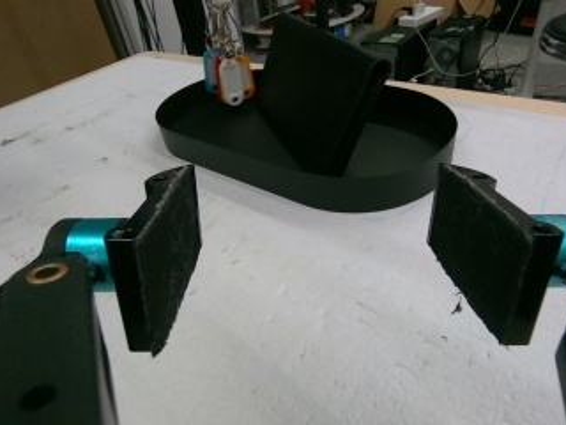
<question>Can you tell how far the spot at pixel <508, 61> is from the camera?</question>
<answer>Approximately 201.2 centimeters</answer>
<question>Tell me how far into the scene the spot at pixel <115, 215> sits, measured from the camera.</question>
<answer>Approximately 30.8 centimeters</answer>
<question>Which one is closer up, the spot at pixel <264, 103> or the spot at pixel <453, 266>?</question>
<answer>The spot at pixel <453, 266></answer>
